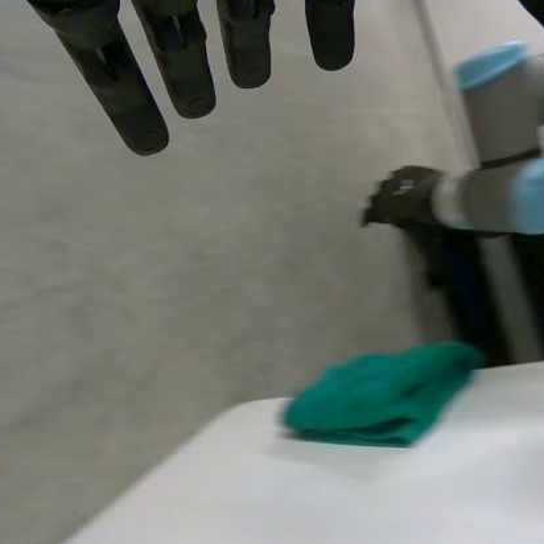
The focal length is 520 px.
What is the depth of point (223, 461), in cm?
70.3
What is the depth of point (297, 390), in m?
1.101
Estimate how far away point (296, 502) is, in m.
0.540
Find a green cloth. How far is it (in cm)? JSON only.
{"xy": [380, 398], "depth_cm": 57.5}
